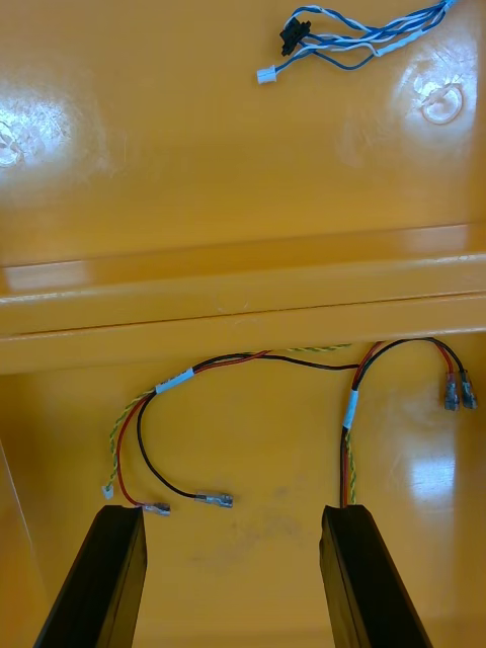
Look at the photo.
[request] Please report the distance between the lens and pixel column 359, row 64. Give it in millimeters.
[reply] about 176 mm
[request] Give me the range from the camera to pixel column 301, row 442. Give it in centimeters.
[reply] about 23.1 cm
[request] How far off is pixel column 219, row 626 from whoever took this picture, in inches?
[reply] about 10.7 in
